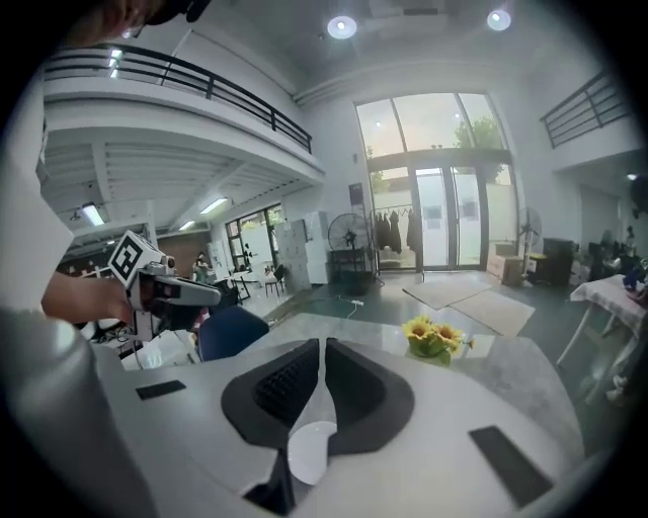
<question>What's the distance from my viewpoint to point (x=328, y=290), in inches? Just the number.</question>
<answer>124.1</answer>
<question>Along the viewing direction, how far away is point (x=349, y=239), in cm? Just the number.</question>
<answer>263.0</answer>
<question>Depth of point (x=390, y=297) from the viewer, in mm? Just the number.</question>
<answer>2430</answer>
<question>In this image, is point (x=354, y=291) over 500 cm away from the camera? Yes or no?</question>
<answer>No.</answer>
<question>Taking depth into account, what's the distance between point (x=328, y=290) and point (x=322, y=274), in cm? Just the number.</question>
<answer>48.4</answer>
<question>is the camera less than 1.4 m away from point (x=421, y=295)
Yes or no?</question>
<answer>No.</answer>
